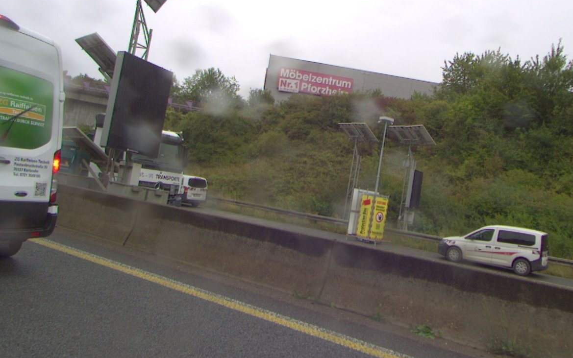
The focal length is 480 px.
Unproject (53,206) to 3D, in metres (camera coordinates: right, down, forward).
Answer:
(-2.70, 0.32, 5.93)

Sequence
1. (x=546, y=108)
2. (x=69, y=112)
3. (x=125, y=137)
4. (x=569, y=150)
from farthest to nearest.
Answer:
(x=546, y=108) → (x=569, y=150) → (x=125, y=137) → (x=69, y=112)

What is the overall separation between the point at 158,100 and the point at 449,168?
2561 centimetres

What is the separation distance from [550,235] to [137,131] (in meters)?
19.9

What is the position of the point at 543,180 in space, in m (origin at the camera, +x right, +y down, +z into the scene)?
(15.30, 0.12, 27.47)

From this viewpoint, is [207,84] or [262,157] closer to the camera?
[262,157]

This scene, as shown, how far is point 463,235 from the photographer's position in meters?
20.1

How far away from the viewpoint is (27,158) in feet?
18.7

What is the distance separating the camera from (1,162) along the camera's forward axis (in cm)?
543

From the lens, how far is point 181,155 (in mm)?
16403

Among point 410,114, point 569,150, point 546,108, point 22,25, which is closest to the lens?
point 22,25

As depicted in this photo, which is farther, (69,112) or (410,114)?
(410,114)

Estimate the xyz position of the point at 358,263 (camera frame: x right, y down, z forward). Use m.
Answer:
(0.93, 1.04, 6.16)

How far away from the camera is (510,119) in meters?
34.1

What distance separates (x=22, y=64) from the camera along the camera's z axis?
5634mm

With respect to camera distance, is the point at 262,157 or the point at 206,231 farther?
the point at 262,157

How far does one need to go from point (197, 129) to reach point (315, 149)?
11226mm

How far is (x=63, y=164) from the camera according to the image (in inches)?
242

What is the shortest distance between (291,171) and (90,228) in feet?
98.6

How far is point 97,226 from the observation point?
9.24 m

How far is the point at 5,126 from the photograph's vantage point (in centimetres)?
550

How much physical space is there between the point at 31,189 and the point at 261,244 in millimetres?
2973

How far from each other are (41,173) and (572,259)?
2155 cm
